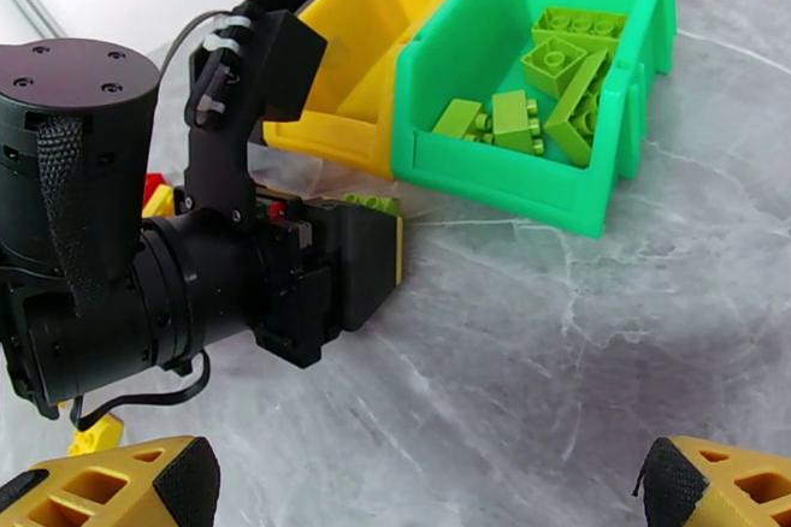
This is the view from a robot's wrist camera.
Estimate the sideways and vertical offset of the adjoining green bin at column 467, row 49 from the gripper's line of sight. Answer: Right by 2.3 centimetres, then up by 4.3 centimetres.
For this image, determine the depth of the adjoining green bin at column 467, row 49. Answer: 29.0 centimetres.
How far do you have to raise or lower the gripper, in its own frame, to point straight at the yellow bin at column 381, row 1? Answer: Up by 6.7 centimetres.
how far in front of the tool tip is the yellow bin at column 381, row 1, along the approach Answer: 36.7 centimetres.
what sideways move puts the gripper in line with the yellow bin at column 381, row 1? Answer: Left by 3.8 centimetres.
